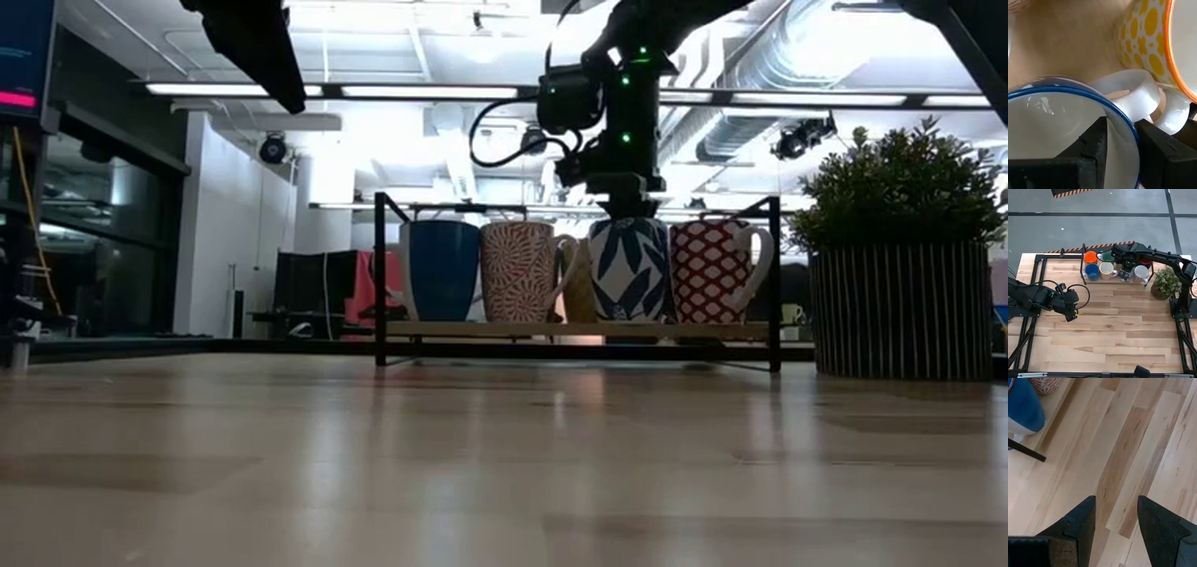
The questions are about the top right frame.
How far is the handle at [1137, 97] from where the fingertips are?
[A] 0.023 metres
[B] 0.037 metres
[A]
